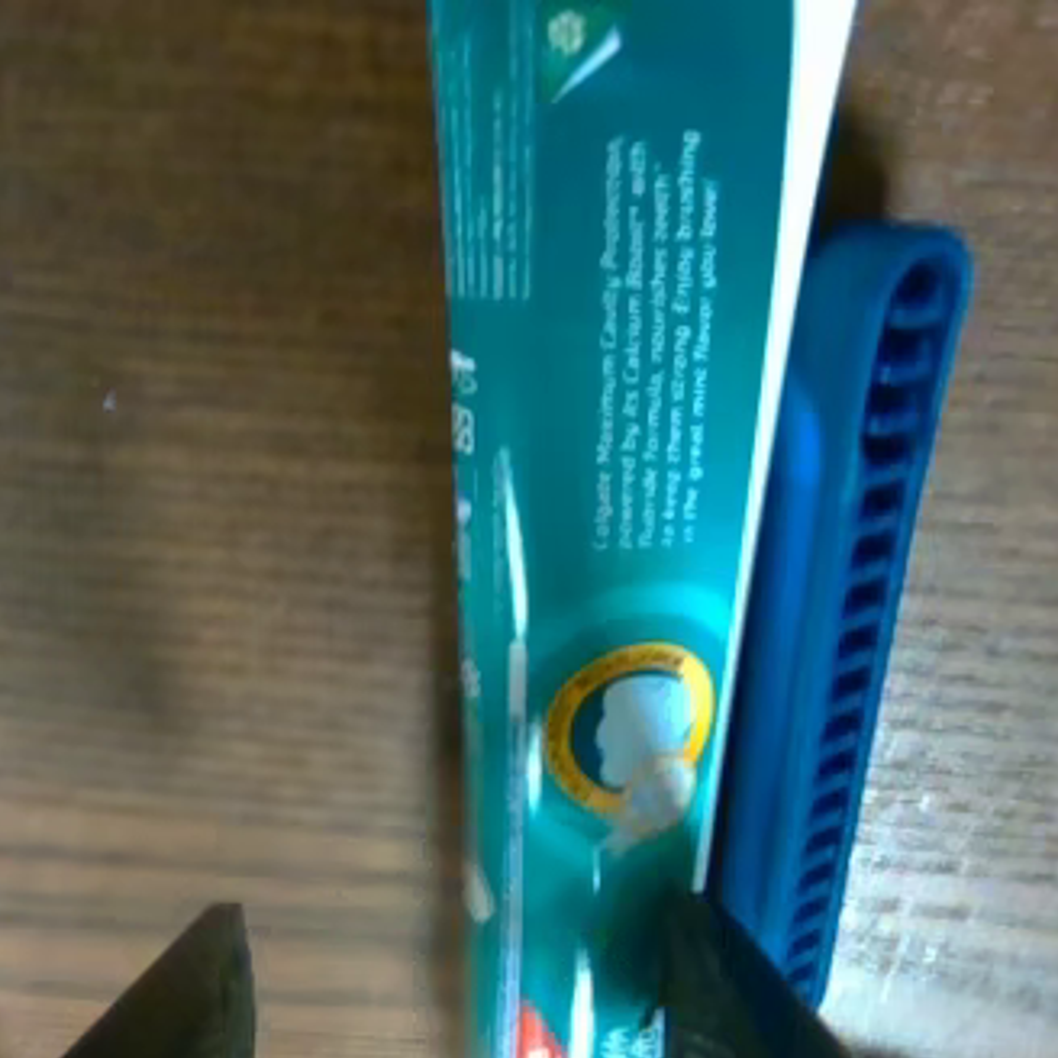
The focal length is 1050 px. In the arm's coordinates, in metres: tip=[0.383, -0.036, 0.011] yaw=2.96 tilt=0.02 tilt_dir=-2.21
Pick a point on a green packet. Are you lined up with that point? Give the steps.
Green packet: at (637, 111)
Where the gripper would land: (415, 830)
Gap right in the image ≈ 0.012 m
Gap up in the image ≈ 0.070 m
Image right, in the arm's axes = (cos(yaw), sin(yaw)) = (cos(2.96), sin(2.96)) = (-0.984, 0.181)
Image up, in the arm's axes = (-sin(yaw), cos(yaw)) = (-0.181, -0.984)
Move = gap right · image right + gap up · image up = 0.012 · (-0.984, 0.181) + 0.070 · (-0.181, -0.984) = (-0.024, -0.067) m
Goal = tip + move = (0.383, -0.036) + (-0.024, -0.067) = (0.359, -0.103) m
Length of the move = √((-0.024)² + (-0.067)²) = 0.071 m
Lined up (within 0.02 m)? 0.071 ≥ 0.02, so no
